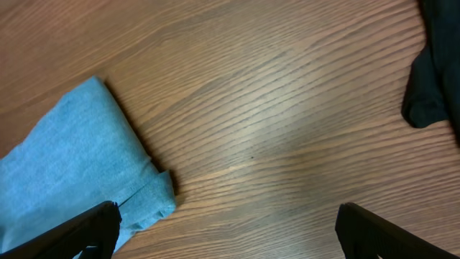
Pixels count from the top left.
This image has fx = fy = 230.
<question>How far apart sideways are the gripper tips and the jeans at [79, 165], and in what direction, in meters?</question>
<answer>left 0.205 meters</answer>
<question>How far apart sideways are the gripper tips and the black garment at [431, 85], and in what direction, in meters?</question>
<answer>right 0.219 meters</answer>
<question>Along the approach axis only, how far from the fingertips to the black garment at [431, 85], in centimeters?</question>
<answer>approx. 17.6 centimeters</answer>
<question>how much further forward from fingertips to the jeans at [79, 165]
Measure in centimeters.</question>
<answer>approx. 19.4 centimeters</answer>
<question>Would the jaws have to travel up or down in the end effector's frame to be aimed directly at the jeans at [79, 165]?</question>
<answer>down</answer>
